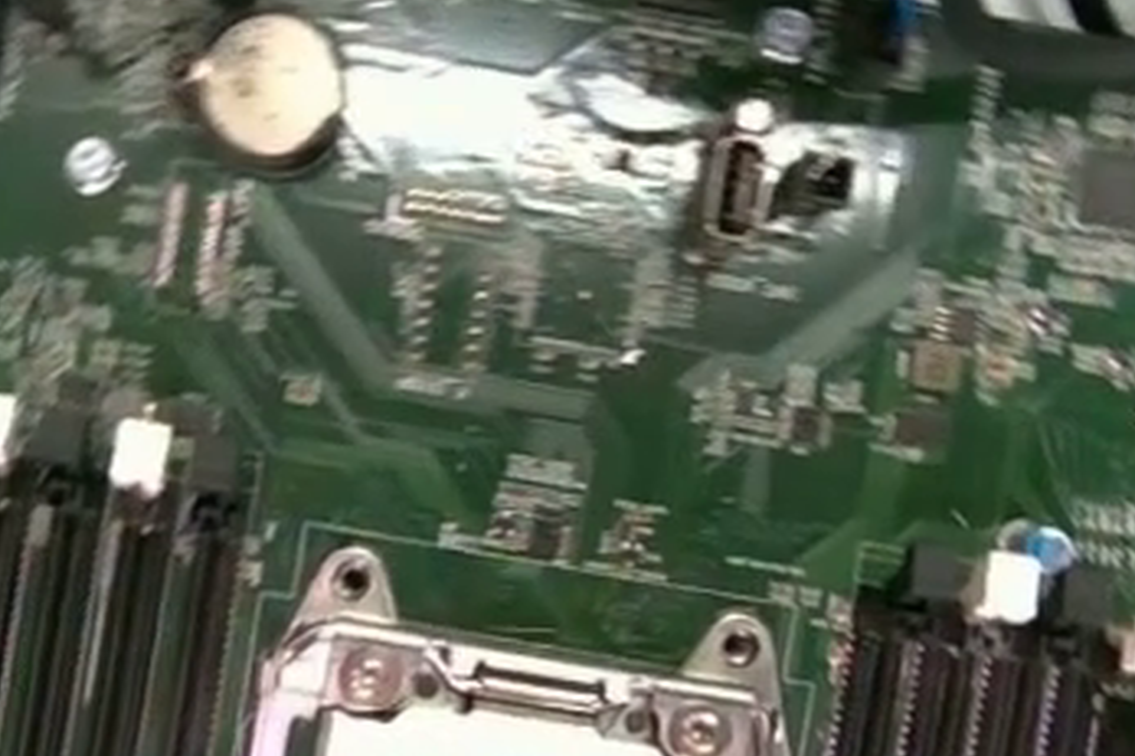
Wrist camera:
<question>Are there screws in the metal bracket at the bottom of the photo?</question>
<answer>Yes, screws are visible in the metal bracket.</answer>
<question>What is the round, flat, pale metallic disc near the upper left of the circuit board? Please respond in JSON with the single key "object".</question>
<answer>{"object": "coin cell battery"}</answer>
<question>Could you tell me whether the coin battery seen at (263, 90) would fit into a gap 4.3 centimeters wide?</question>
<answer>Yes</answer>
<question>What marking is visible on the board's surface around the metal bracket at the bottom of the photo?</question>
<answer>A thin, pale outline is printed on the board around the bracket.</answer>
